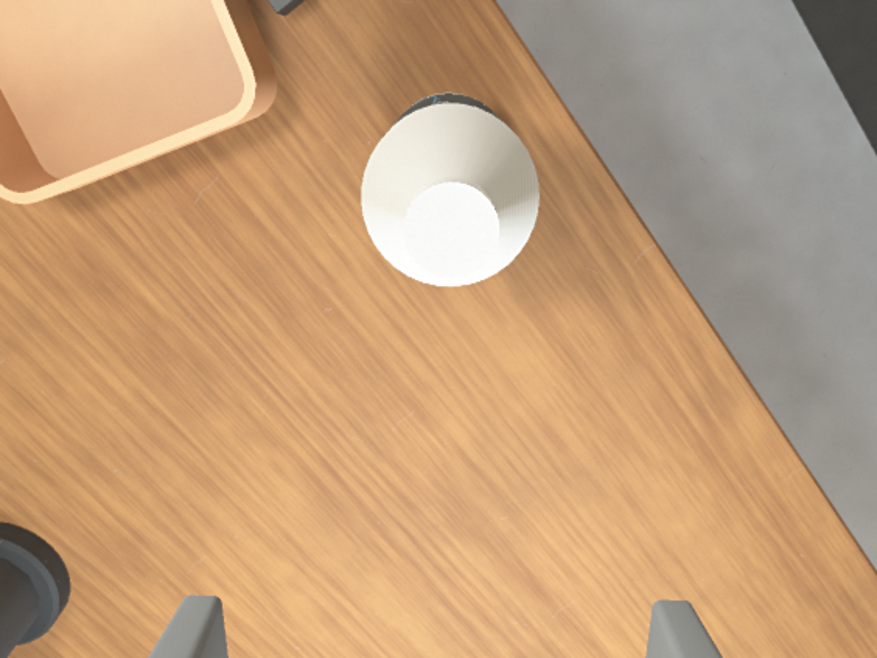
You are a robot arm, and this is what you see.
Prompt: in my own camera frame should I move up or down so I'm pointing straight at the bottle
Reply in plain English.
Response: I'd say up.

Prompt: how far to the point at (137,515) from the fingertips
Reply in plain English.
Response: approx 445 mm

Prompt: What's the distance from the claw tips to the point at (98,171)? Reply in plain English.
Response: My estimate: 342 mm.

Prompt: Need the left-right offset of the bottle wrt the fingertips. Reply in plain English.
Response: Estimate: 3 mm to the right.

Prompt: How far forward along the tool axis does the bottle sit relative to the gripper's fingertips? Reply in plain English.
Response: 144 mm in the pointing direction.

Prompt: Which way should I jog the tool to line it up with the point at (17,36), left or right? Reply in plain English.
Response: I'd say left.

